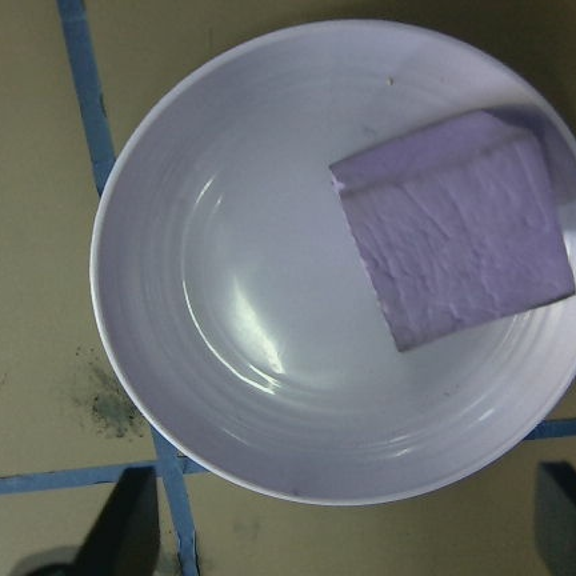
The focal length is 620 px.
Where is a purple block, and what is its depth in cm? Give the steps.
Pixel: (451, 210)
Edge pixels: (361, 256), (550, 194)
Size in the image = √((550 - 361)² + (256 - 194)²) = 199 px
Actual size ≈ 7.2 cm
Distance from the camera = focal length × actual size / size in the image = 620 × 7.2 / 199 = 22.4 cm
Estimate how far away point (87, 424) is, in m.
0.321
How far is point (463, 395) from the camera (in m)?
0.296
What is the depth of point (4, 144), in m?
0.281
